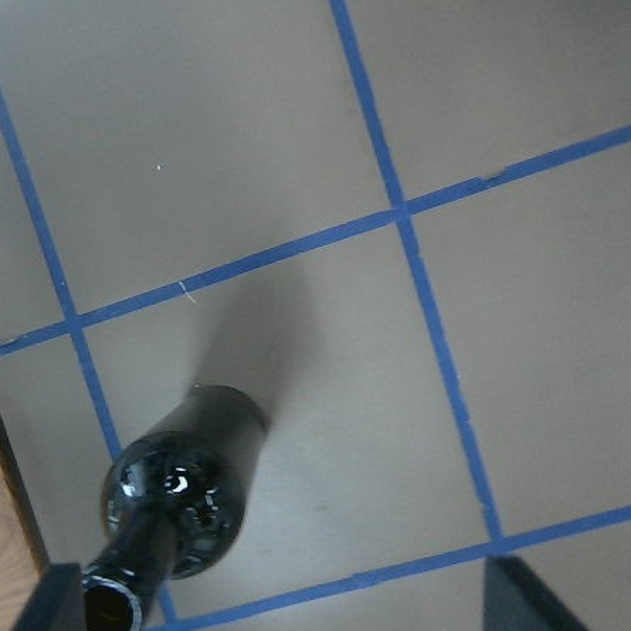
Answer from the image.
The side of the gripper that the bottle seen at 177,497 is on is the left.
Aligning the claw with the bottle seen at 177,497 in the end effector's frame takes 36mm left and 29mm down.
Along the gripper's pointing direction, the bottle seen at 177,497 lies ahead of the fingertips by 136mm.
